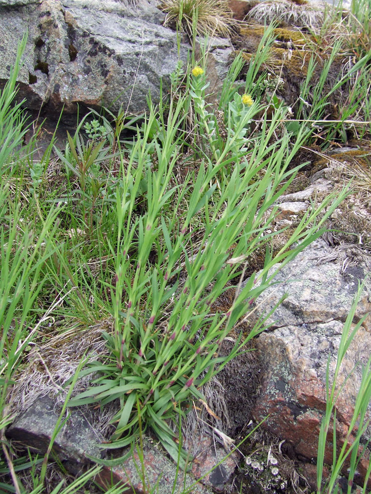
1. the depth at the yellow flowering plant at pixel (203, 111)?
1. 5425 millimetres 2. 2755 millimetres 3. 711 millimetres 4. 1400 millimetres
3
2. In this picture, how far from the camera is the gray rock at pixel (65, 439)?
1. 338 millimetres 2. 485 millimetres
2
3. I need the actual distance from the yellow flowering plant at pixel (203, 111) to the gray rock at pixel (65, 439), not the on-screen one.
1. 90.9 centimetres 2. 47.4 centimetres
2
